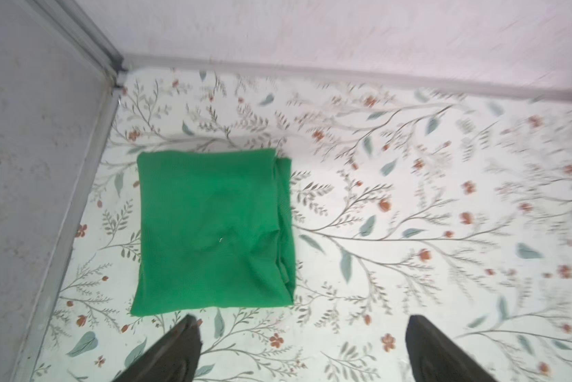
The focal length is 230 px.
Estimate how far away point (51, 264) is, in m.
0.293
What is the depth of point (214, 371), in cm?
25.8
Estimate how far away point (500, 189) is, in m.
0.308
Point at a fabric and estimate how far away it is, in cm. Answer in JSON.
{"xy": [217, 240], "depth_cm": 26.3}
